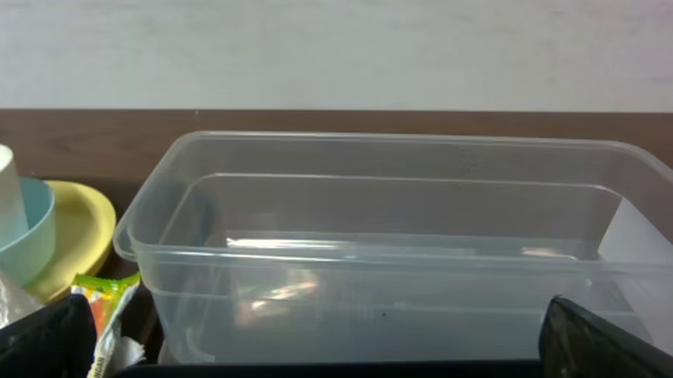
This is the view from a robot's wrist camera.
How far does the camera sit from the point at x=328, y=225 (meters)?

roughly 0.362 m

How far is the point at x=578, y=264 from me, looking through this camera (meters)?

roughly 0.220 m

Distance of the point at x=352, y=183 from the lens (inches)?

roughly 13.2 in

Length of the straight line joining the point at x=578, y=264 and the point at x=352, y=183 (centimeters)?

roughly 16.0 cm

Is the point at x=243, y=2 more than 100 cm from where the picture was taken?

no

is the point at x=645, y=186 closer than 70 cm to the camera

yes

